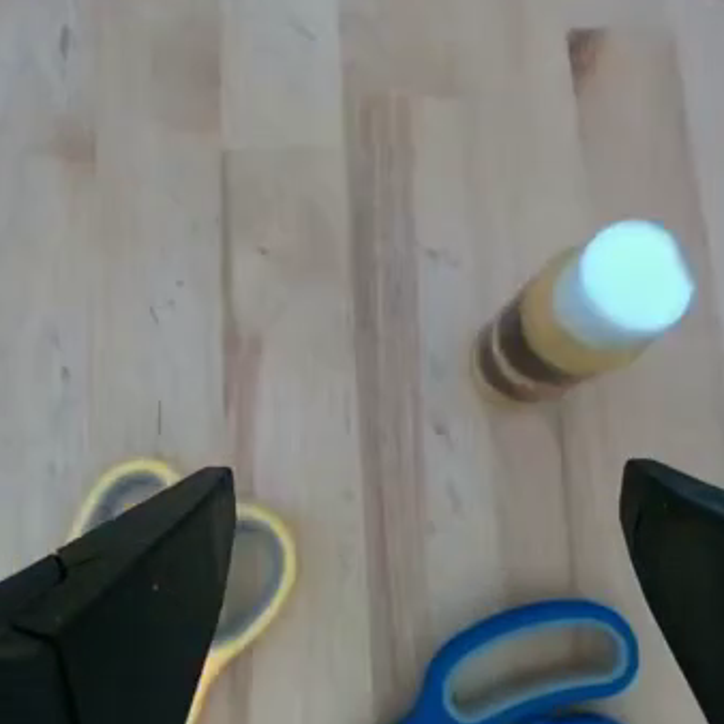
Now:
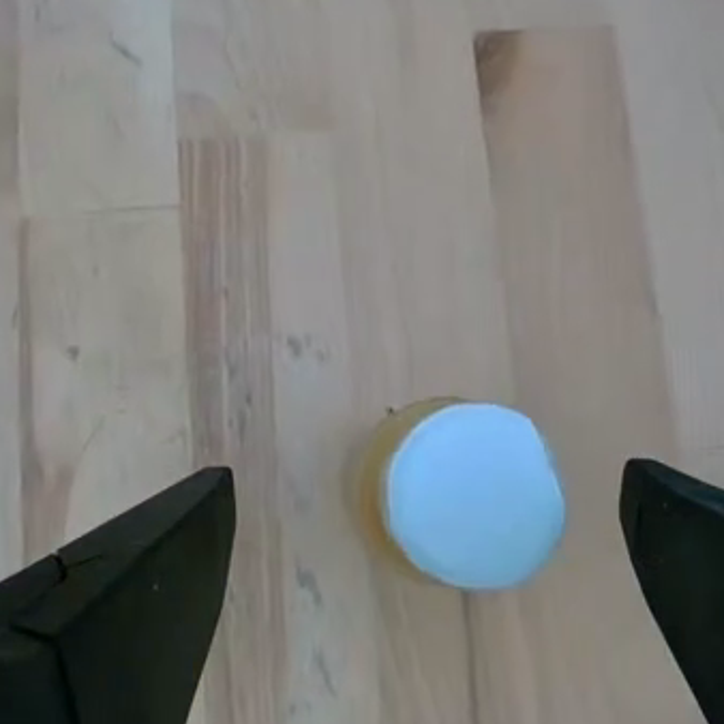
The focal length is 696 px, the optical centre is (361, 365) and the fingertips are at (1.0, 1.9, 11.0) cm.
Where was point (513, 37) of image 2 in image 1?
[597, 35]
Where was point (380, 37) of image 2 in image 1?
[495, 29]
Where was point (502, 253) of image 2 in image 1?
[589, 197]
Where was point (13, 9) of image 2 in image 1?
out of view
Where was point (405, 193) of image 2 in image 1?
[516, 148]
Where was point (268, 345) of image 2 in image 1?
[413, 254]
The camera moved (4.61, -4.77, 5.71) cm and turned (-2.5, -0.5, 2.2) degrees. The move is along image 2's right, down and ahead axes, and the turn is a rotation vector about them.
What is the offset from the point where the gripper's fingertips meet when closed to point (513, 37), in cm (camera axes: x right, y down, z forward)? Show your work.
Match in image 1: (597, 35)
Lens distortion: small
With the camera's turn undone = (597, 35) rotated by (2.5, 0.5, -2.2) degrees = (595, -13)
Disparity in x = 595 - 513 = 82 px
Pixels from centre = 595 - 361 = 234 px
Depth = (focal length × move right - pixels from centre × move ahead) / disparity = (696 × 4.61 - 234 × 5.71) / 82 = (3208.56 - 1336.14) / 82 = 1872.42 / 82 = 22.8 cm
Right of the camera = (x - centre x) × depth / focal length = (513 - 361) × 22.8 / 696 = 5.0 cm
Down from the camera = (y - centre y) × depth / focal length = (37 - 365) × 22.8 / 696 = -10.7 cm
From the fingertips = (right, down, depth) - fingertips = (5.0, -10.7, 22.8) - (1.0, 1.9, 11.0) = (4.0, -12.6, 11.8) cm
If I closed now, would that point be between the fingertips? no
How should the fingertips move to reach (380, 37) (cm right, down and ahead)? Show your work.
Match in image 1: (495, 29)
Lens distortion: small
With the camera's turn undone = (495, 29) rotated by (2.5, 0.5, -2.2) degrees = (491, -15)
Disparity in x = 491 - 380 = 111 px
Pixels from centre = 491 - 361 = 130 px
Depth = (focal length × move right - pixels from centre × move ahead) / disparity = (696 × 4.61 - 130 × 5.71) / 111 = (3208.56 - 742.3) / 111 = 2466.26 / 111 = 22.2 cm
Right of the camera = (x - centre x) × depth / focal length = (380 - 361) × 22.2 / 696 = 0.6 cm
Down from the camera = (y - centre y) × depth / focal length = (37 - 365) × 22.2 / 696 = -10.5 cm
From the fingertips = (right, down, depth) - fingertips = (0.6, -10.5, 22.2) - (1.0, 1.9, 11.0) = (-0.4, -12.4, 11.2) cm
If I closed now, would that point be between the fingertips? no
